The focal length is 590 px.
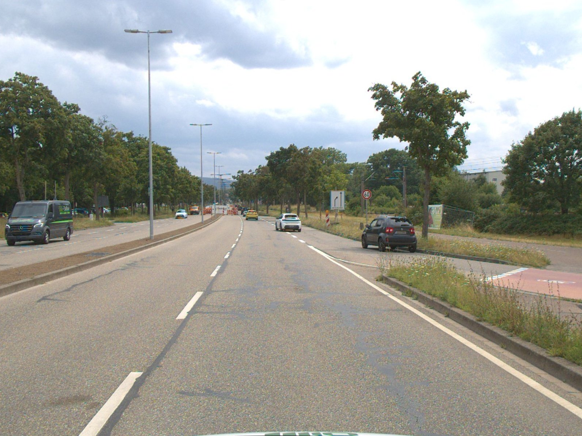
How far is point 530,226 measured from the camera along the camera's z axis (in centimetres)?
5897

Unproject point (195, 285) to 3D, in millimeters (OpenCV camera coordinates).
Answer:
(-2033, 1363, 12511)

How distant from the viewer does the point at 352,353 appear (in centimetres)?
653

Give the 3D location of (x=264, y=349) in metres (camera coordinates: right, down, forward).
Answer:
(-0.30, 1.41, 6.62)

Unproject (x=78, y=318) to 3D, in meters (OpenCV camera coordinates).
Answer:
(-3.10, 1.40, 8.48)

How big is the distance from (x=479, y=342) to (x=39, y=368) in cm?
504

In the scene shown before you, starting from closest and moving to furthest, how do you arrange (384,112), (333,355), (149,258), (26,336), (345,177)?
(333,355), (26,336), (149,258), (384,112), (345,177)

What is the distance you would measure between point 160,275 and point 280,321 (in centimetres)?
677

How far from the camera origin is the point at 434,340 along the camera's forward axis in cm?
728

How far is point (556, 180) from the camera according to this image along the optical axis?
208 feet

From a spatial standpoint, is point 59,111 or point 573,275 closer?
point 573,275

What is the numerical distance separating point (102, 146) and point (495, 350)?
55.8 metres

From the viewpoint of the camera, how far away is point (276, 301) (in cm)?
1018

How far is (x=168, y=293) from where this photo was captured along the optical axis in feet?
36.4

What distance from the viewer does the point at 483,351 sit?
678 cm

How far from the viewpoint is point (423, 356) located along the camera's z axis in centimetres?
643

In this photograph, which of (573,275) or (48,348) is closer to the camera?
(48,348)

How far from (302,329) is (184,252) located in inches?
600

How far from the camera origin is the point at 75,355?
6.23 metres

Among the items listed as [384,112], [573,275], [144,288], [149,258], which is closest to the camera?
[144,288]

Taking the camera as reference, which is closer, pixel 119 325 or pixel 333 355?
pixel 333 355

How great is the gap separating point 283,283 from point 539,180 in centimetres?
5398

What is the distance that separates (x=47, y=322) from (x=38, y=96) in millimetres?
43433
